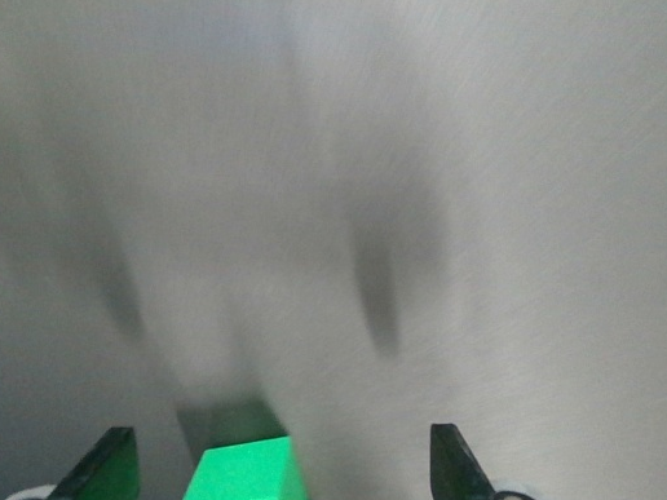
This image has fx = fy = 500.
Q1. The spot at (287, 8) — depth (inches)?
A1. 6.4 inches.

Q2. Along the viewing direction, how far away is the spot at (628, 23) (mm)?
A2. 158 millimeters.

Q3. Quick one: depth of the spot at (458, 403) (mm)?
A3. 190 millimeters.

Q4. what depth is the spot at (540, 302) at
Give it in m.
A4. 0.180 meters.

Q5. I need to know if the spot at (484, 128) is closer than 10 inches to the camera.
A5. Yes.

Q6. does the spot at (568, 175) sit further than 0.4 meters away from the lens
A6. No.

